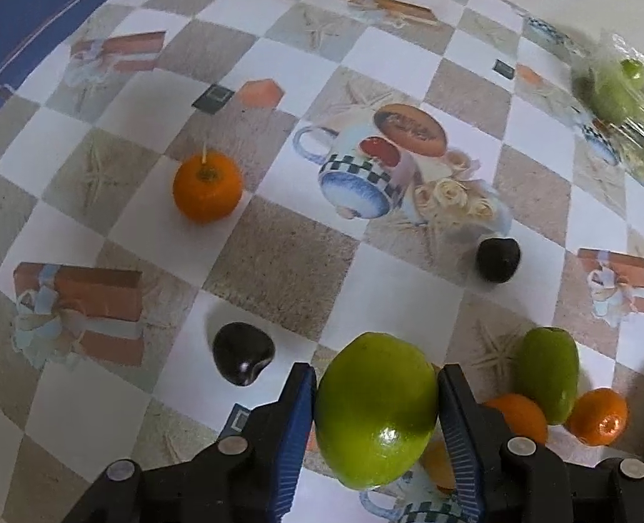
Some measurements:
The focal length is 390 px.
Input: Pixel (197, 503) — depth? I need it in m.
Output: Roughly 0.058 m
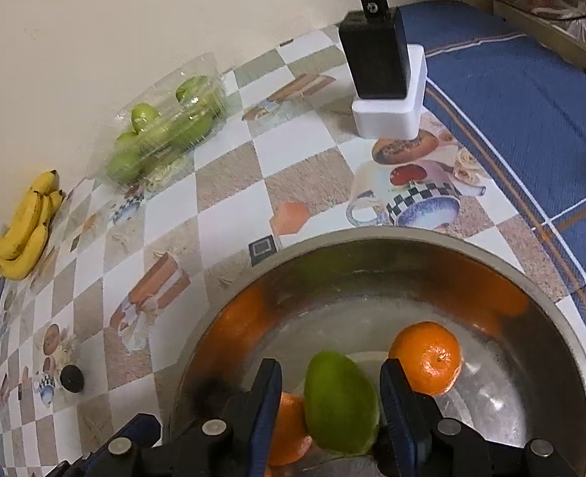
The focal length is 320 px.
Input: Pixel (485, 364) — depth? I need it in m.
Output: Roughly 0.133 m
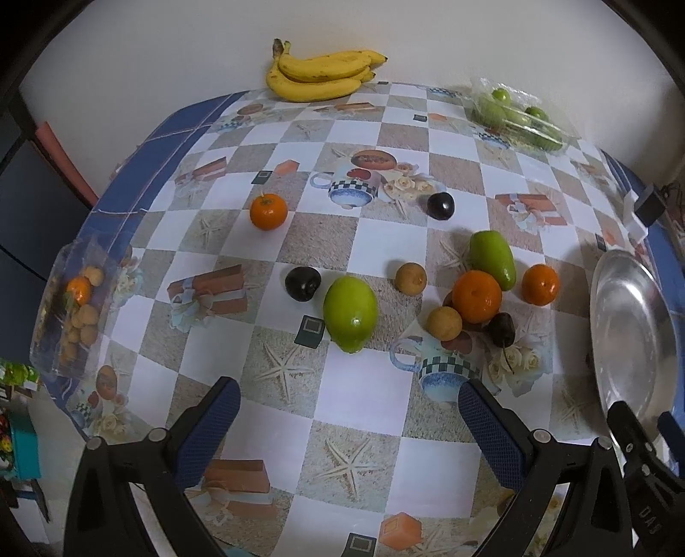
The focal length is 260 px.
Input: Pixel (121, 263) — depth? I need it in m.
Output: Roughly 0.258 m
